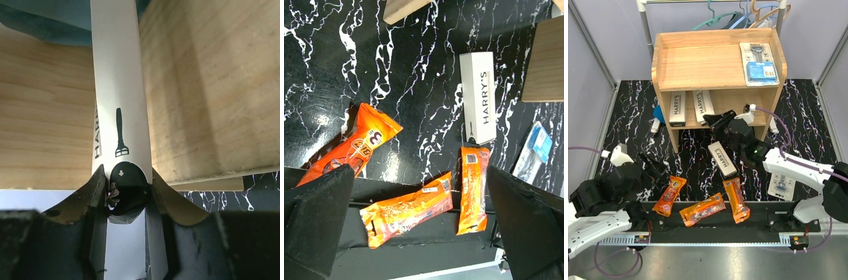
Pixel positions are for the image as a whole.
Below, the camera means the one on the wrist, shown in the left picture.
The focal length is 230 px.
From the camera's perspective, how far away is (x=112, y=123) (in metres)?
0.125

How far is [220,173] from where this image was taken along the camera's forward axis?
0.445 ft

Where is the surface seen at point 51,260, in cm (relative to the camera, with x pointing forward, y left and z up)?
(4.7, 1.9, -2.5)

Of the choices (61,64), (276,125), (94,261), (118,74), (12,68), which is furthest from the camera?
(61,64)

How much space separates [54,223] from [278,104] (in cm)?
10.8

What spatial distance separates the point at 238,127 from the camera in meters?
0.127

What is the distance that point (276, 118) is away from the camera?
4.21 inches

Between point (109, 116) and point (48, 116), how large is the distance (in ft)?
0.559

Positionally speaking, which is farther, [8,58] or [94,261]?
[8,58]

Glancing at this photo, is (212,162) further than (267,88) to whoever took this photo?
Yes

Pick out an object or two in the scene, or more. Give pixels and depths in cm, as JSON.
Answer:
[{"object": "long white cardboard box", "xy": [116, 88], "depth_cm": 12.9}]

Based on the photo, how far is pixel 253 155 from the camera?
11.7 centimetres

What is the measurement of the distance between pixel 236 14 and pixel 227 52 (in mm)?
22

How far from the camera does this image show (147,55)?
23.9cm

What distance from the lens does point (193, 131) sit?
162mm

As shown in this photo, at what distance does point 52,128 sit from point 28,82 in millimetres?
63

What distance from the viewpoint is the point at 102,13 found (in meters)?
0.135

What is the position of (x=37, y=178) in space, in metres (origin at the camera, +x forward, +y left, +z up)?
(0.248, 0.114, -0.043)
